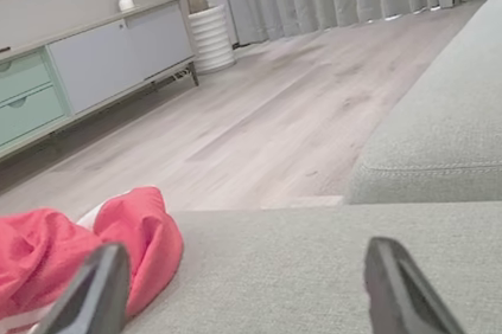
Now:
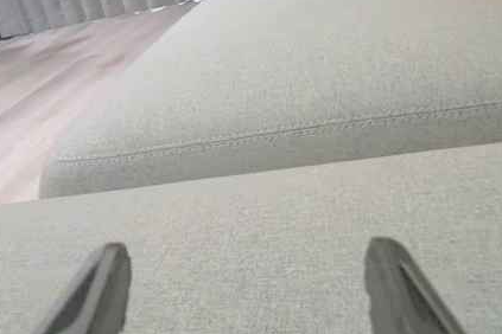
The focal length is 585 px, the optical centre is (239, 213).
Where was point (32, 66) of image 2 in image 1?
[271, 73]
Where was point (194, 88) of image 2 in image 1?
out of view
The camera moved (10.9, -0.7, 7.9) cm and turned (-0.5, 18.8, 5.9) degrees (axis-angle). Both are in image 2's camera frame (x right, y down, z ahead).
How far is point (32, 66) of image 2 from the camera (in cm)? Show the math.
In image 1: (271, 73)
Lens distortion: small
Corrected for the turn = (271, 73) rotated by (0.5, -18.8, -5.9) degrees = (59, 69)
Disparity in x = 59 - 32 = 27 px
Pixels from centre = 59 - 239 = -180 px
Depth = (focal length × move right - pixels from centre × move ahead) / disparity = (585 × 10.9 - (-180) × 7.9) / 27 = (6376.5 - (-1422)) / 27 = 7798.5 / 27 = 288.8 cm
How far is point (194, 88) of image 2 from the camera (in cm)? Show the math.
In image 1: out of view, so can't triangulate
Depth by eye ≈ 60.2 cm
